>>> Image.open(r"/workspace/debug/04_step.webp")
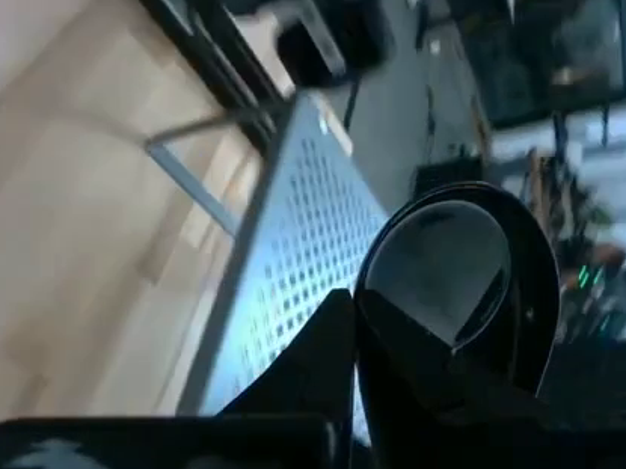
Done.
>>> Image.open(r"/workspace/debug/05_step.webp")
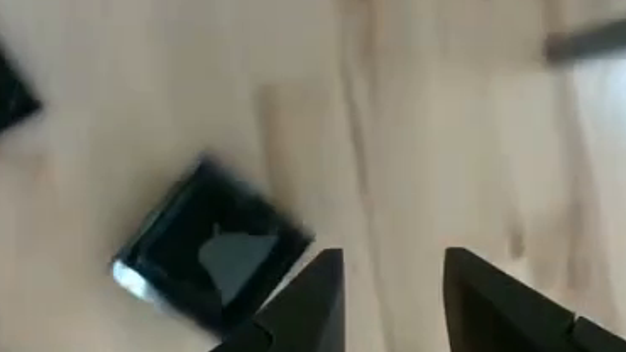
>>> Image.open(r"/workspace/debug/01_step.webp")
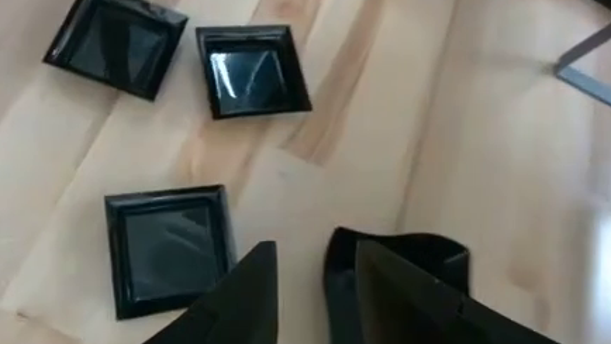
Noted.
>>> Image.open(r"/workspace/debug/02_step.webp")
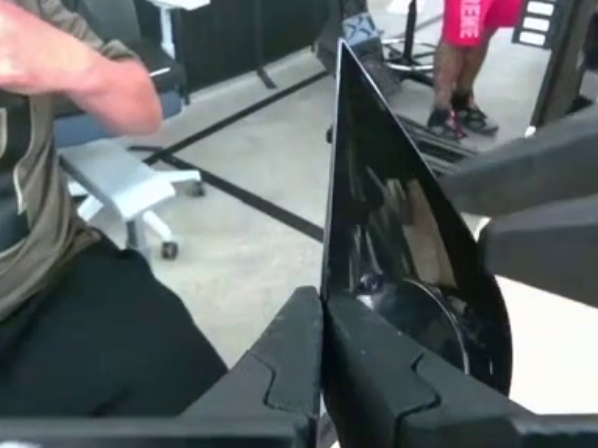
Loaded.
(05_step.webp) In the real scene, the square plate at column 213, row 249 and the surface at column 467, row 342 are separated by 16.6 centimetres, point to point.
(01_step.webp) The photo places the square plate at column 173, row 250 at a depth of 23.6 centimetres.
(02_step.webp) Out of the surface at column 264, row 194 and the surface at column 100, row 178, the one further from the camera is the surface at column 264, row 194.
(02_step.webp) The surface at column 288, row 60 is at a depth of 355.7 centimetres.
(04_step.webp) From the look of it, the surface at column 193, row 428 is 3.5 centimetres from the camera.
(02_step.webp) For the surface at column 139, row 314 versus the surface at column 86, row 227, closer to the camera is the surface at column 139, row 314.
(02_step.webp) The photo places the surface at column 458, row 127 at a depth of 271.1 centimetres.
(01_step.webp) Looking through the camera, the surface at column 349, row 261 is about 25.6 centimetres away.
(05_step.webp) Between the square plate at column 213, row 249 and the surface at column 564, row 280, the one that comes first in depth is the square plate at column 213, row 249.
